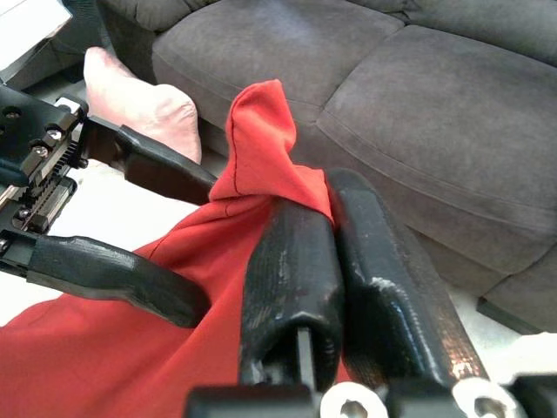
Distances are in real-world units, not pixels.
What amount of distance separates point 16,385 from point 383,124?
0.694 m

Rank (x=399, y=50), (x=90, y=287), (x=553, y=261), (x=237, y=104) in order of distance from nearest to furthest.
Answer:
(x=237, y=104), (x=90, y=287), (x=553, y=261), (x=399, y=50)

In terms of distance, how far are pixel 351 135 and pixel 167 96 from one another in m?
0.498

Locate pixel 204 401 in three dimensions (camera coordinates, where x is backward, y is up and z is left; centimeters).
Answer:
(-5.3, -2.9, 1.1)

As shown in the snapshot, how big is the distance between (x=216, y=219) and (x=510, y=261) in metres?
0.744

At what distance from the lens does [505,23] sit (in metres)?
0.884

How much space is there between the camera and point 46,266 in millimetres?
126

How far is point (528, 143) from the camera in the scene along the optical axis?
657 millimetres

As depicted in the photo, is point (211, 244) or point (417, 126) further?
point (417, 126)

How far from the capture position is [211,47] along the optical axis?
2.854ft

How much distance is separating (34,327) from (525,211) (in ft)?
2.333

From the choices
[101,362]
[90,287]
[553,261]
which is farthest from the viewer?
[553,261]

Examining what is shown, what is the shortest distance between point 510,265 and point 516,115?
0.299 m

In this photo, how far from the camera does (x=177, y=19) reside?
92.5cm

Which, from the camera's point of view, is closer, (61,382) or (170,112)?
(61,382)

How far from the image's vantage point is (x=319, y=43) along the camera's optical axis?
85.2cm

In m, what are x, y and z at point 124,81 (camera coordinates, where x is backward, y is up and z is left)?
(-0.985, 0.347, 0.429)

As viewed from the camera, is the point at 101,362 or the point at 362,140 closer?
the point at 101,362

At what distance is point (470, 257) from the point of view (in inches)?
29.33

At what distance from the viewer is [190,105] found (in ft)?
3.050

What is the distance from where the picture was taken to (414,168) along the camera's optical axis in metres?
0.693

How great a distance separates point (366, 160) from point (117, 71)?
75.7 centimetres

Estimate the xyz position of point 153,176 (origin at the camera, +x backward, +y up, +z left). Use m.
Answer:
(-0.177, 0.015, 0.062)
